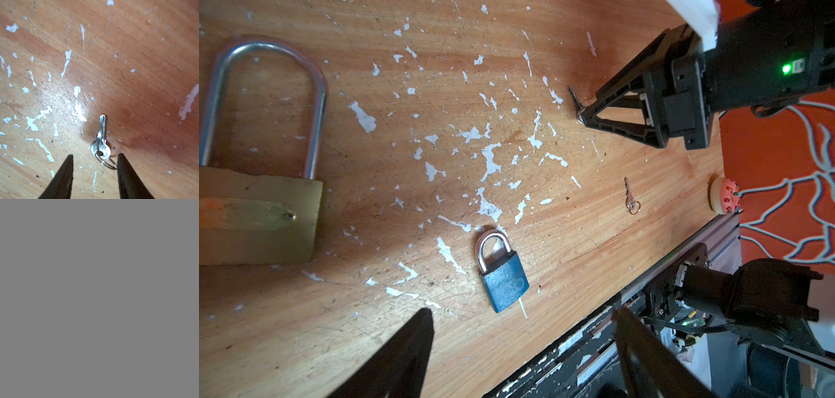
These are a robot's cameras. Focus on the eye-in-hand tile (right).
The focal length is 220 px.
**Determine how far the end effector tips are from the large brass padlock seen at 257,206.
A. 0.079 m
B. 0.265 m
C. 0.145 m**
C

